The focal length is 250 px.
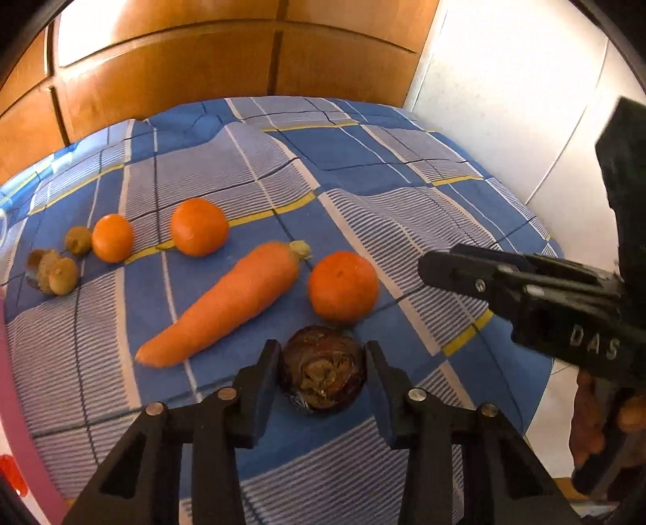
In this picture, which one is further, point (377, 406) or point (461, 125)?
point (461, 125)

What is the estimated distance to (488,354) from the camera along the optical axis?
5.66 inches

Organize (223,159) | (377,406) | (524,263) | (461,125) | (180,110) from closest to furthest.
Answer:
(377,406), (524,263), (223,159), (180,110), (461,125)

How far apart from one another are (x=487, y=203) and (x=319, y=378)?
340 mm

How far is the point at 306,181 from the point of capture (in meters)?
0.201

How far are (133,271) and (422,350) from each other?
7.92 inches

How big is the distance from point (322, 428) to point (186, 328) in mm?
83

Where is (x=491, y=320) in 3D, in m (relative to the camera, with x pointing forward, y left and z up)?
(0.159, -0.133, -0.030)

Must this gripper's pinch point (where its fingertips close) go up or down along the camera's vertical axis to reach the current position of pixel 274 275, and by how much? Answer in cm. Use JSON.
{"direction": "up", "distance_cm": 3.8}

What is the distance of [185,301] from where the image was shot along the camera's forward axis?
0.135 meters

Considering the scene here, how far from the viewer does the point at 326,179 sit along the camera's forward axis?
20.4 cm

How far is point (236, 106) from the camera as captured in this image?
0.289 m

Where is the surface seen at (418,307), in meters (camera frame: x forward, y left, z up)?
(0.156, -0.065, -0.018)

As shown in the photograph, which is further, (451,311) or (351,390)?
(451,311)

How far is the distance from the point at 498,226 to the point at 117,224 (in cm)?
39.4

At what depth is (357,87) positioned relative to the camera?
1.414 feet

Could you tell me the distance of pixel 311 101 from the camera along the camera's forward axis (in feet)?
1.129

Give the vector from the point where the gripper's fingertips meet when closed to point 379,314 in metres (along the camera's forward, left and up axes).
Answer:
(0.020, -0.037, 0.014)

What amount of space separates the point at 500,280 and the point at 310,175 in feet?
0.566

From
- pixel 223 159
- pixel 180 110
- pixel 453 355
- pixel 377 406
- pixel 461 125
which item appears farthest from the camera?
pixel 461 125

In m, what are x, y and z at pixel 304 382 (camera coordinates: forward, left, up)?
(0.101, 0.007, -0.043)

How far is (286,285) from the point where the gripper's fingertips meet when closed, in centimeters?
3.8

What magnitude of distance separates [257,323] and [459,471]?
0.495ft

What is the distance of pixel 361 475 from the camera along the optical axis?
3.73 inches

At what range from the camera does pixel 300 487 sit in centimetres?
8.8

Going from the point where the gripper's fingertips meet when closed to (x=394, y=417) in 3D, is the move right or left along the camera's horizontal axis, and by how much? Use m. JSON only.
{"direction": "right", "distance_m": 0.024}

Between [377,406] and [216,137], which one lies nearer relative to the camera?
[377,406]
